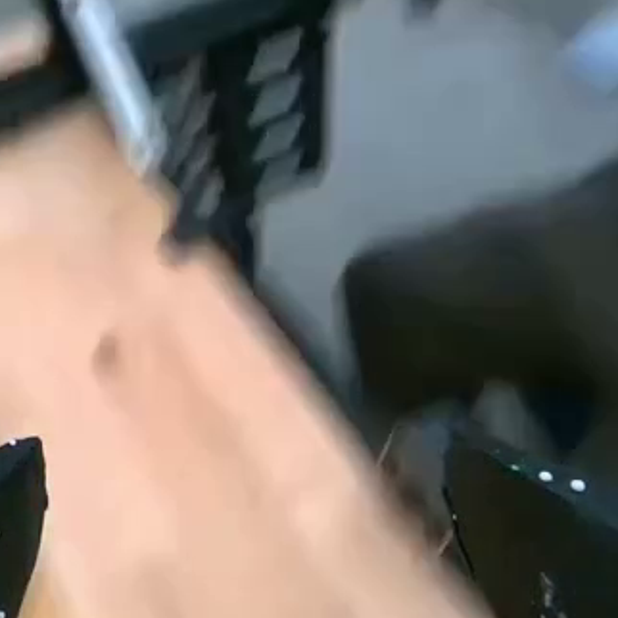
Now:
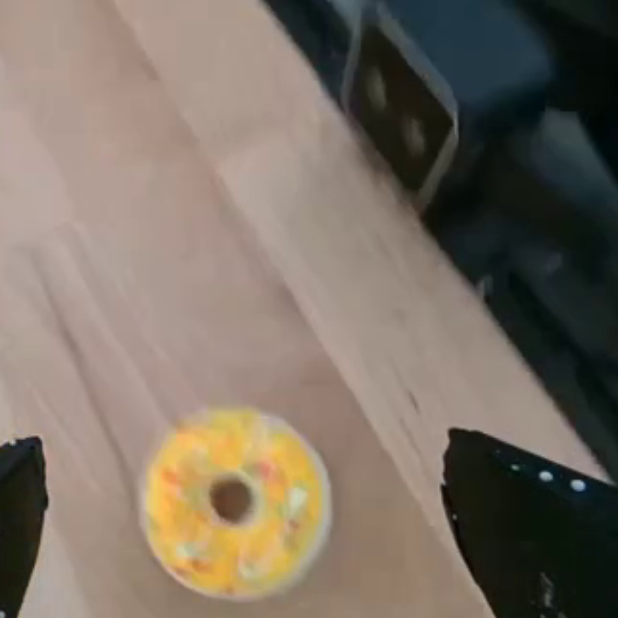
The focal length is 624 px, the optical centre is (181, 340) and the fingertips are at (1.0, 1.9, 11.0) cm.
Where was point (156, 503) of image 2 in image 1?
out of view
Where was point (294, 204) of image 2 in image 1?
[344, 547]
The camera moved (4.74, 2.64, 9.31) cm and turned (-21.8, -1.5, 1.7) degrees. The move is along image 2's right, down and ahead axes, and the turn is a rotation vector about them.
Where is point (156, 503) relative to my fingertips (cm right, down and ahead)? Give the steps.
Same point in image 1: out of view, so can't triangulate
Estimated depth: about 17.3 cm
Right of the camera = (x - centre x) * depth / focal length = (156 - 181) * 17.3 / 624 = -0.7 cm
Down from the camera = (y - centre y) * depth / focal length = (503 - 340) * 17.3 / 624 = 4.5 cm
From the fingertips = (right, down, depth) - fingertips = (-0.7, 4.5, 17.3) - (1.0, 1.9, 11.0) = (-1.7, 2.6, 6.3) cm
If I closed now, would that point be between the fingertips? no
